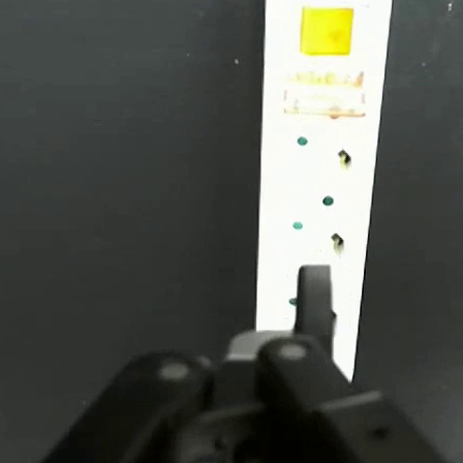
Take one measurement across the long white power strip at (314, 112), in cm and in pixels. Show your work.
True size ≈ 5.2 cm
Endpoints: (263, 109), (379, 117)
Size in the image = sqrt((379 - 263)^2 + (117 - 109)^2) = 116 px
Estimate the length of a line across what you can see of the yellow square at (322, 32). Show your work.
True size ≈ 2.2 cm
Endpoints: (301, 32), (351, 32)
Size in the image = 351 - 301 = 50 px
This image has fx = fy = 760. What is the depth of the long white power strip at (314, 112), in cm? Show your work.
Distance = focal length * true size / size in the image = 760 * 5.2 / 116 = 34.1 cm
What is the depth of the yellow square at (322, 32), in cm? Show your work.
Distance = focal length * true size / size in the image = 760 * 2.2 / 50 = 33.4 cm
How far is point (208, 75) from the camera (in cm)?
34.7
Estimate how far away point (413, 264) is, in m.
0.395
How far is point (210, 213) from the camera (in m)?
0.378
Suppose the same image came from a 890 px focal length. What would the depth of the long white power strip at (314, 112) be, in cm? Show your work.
Distance = focal length * true size / size in the image = 890 * 5.2 / 116 = 39.9 cm
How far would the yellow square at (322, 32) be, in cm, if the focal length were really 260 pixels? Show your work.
Distance = focal length * true size / size in the image = 260 * 2.2 / 50 = 11.4 cm
